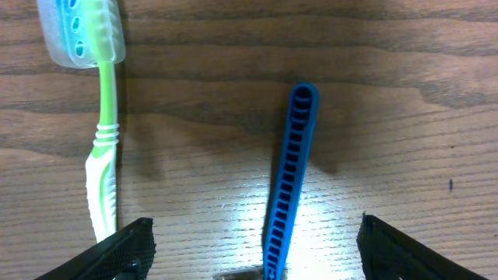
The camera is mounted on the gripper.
Query: Test item: indicate whether the green-and-white toothbrush at <80, 22> is located left or right of the gripper.
Result: left
Query: If I'm looking through this camera, how far away is the green-and-white toothbrush at <80, 22>? In cm, please.
Result: 8.7 cm
Query: In the wrist cam view, is the green-and-white toothbrush at <80, 22> up or down from where the gripper points, and by how much? In cm, please.
Result: 7.1 cm up
